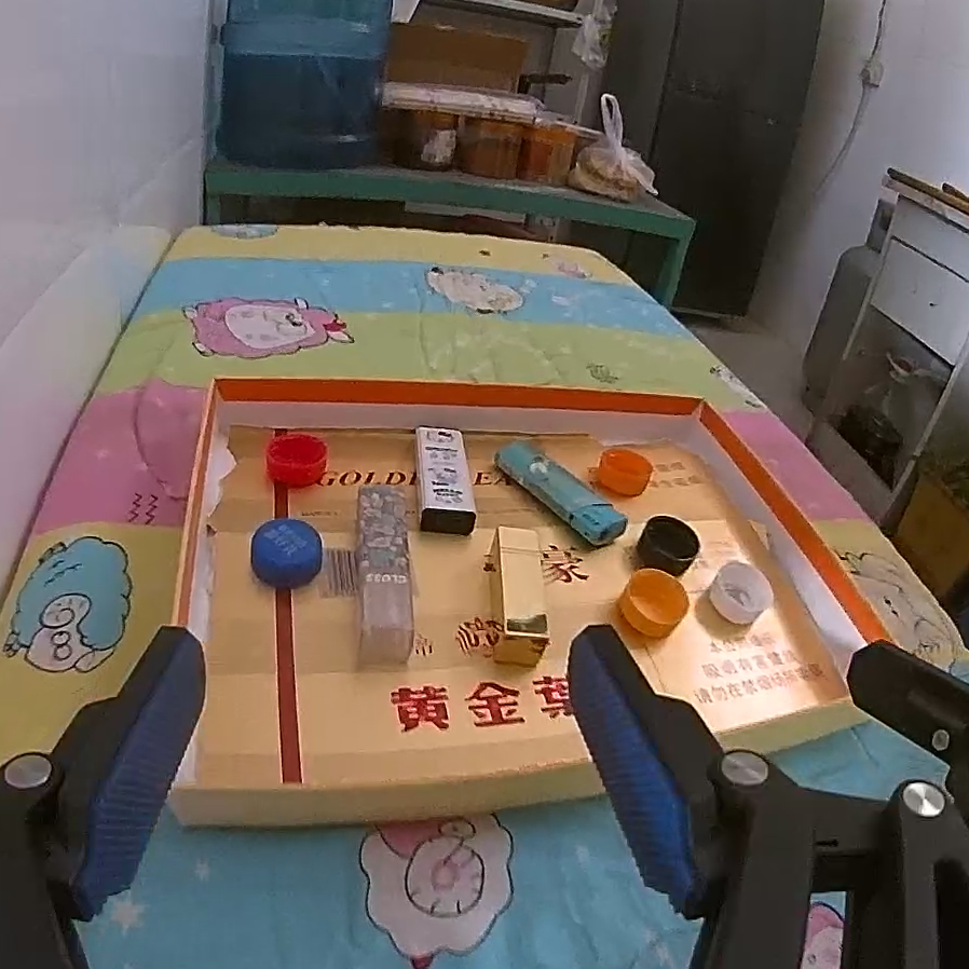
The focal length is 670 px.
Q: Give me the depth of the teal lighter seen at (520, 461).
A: Around 342 mm
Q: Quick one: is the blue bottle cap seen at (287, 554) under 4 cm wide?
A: Yes
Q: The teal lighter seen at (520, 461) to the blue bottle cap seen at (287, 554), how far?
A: Around 139 mm
